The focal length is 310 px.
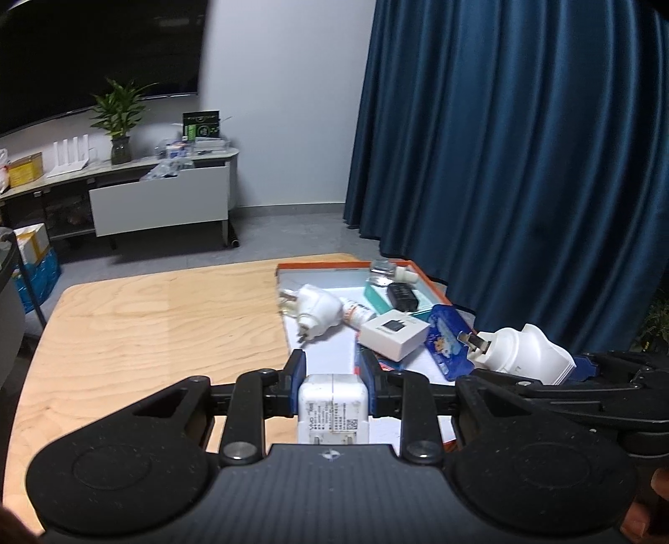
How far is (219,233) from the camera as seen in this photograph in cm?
145.7

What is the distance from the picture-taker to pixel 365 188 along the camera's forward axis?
1583mm

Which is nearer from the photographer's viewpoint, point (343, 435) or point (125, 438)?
point (125, 438)

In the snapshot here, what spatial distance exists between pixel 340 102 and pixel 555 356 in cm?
168.9

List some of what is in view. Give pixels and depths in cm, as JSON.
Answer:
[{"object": "black adapter", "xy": [404, 296], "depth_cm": 39.6}, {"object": "light wooden table", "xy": [146, 318], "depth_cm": 37.1}, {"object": "white square charger", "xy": [333, 408], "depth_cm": 10.4}, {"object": "orange-rimmed tray", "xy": [318, 265], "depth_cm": 45.8}, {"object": "small white tube", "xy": [358, 314], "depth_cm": 39.1}, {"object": "small white box", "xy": [395, 333], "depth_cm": 33.8}]

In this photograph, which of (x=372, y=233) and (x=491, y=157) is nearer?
(x=491, y=157)

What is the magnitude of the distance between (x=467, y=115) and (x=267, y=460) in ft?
3.91

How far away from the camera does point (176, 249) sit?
1287 millimetres

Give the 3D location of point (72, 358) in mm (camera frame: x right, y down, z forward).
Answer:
(-326, 89, 280)

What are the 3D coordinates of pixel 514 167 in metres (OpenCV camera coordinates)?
(0.576, -0.380, 0.820)

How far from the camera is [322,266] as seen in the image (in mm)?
460

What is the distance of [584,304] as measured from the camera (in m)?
0.67

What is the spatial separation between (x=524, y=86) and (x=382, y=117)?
2.422 ft

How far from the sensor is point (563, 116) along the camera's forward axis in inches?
23.04

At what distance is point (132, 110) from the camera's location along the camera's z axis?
95.4cm

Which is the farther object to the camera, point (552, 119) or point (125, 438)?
point (552, 119)

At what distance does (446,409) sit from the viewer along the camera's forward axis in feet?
0.30

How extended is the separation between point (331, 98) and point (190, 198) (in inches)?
36.58
